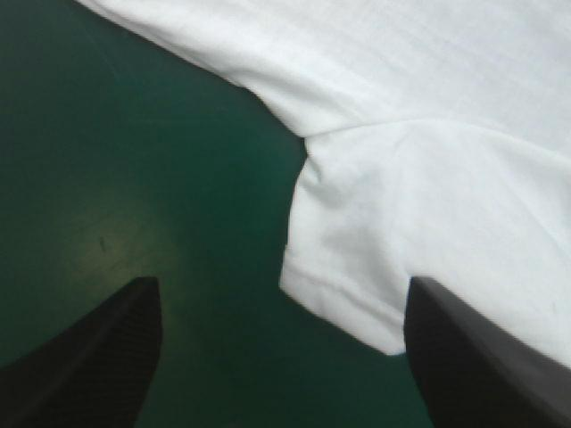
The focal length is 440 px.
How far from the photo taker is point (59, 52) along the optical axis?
0.17 m

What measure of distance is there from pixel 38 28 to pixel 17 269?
0.10 metres

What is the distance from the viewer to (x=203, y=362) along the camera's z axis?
0.666 feet

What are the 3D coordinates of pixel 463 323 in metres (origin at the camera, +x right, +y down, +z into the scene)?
(0.037, 0.027, 0.090)

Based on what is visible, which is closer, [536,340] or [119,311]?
[119,311]

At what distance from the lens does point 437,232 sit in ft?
0.65

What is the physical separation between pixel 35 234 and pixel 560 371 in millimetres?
189

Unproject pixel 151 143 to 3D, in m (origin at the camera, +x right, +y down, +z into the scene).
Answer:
(-0.054, -0.020, 0.183)

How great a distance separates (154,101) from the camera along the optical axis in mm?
179

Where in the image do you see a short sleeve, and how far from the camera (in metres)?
(375, 259), 0.194 metres

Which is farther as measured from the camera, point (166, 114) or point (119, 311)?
point (166, 114)

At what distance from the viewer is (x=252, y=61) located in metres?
0.17

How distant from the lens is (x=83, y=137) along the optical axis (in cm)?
18.0

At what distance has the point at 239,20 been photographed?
0.569ft

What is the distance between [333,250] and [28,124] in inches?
5.35

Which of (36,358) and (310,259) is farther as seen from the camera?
(310,259)

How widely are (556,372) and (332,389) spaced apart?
15.1cm

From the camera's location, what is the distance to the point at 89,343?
0.08m
